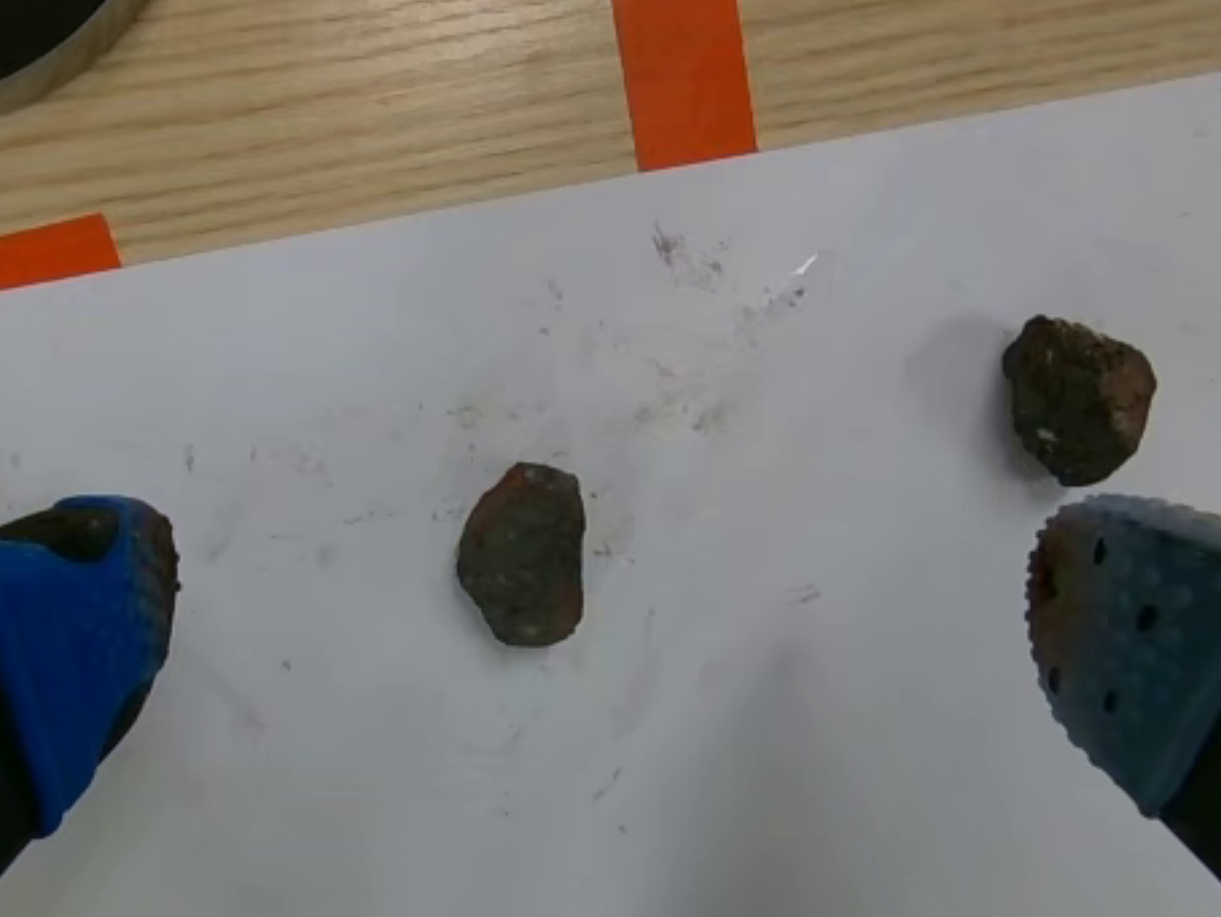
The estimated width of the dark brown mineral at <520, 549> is 19 mm.
